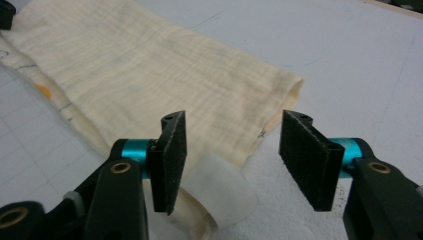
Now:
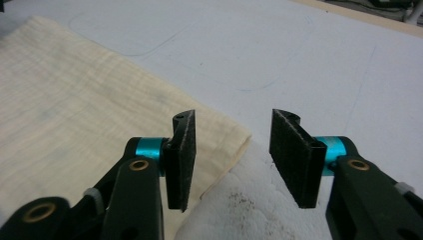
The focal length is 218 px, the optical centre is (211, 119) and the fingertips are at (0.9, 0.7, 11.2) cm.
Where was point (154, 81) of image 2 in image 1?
[213, 41]
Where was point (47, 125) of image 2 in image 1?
[121, 67]
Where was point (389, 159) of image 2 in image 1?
out of view
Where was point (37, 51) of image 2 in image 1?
[103, 6]
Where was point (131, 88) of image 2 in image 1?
[193, 43]
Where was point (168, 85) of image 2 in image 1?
[226, 45]
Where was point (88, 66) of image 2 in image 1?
[152, 22]
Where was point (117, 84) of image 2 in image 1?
[180, 39]
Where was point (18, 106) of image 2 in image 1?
[95, 52]
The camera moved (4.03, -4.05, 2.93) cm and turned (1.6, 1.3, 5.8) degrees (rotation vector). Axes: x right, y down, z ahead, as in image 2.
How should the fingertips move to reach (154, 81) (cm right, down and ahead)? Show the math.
Match in image 1: (213, 41)
Lens distortion: small
Without the rotation = (213, 41) rotated by (-1.6, -1.3, -5.8) degrees = (201, 48)
Disparity in x = 201 - 154 = 47 px
Pixels from centre = 201 - 211 = -10 px
Depth = (focal length × move right - pixels from centre × move ahead) / disparity = (218 × 4.03 - (-10) × 2.93) / 47 = (878.54 - (-29.3)) / 47 = 907.84 / 47 = 19.3 cm
Right of the camera = (x - centre x) × depth / focal length = (154 - 211) × 19.3 / 218 = -5.0 cm
Down from the camera = (y - centre y) × depth / focal length = (81 - 119) × 19.3 / 218 = -3.4 cm
From the fingertips = (right, down, depth) - fingertips = (-5.0, -3.4, 19.3) - (0.9, 0.7, 11.2) = (-5.9, -4.1, 8.1) cm
If I closed now, would that point be between the fingertips? no
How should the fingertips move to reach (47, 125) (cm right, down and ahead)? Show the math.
Match in image 1: (121, 67)
Lens distortion: small
Without the rotation = (121, 67) rotated by (-1.6, -1.3, -5.8) degrees = (111, 83)
Disparity in x = 111 - 47 = 64 px
Pixels from centre = 111 - 211 = -100 px
Depth = (focal length × move right - pixels from centre × move ahead) / disparity = (218 × 4.03 - (-100) × 2.93) / 64 = (878.54 - (-293)) / 64 = 1171.54 / 64 = 18.3 cm
Right of the camera = (x - centre x) × depth / focal length = (47 - 211) × 18.3 / 218 = -13.8 cm
Down from the camera = (y - centre y) × depth / focal length = (125 - 119) × 18.3 / 218 = 0.5 cm
From the fingertips = (right, down, depth) - fingertips = (-13.8, 0.5, 18.3) - (0.9, 0.7, 11.2) = (-14.7, -0.2, 7.1) cm
If I closed now, would that point be between the fingertips? no
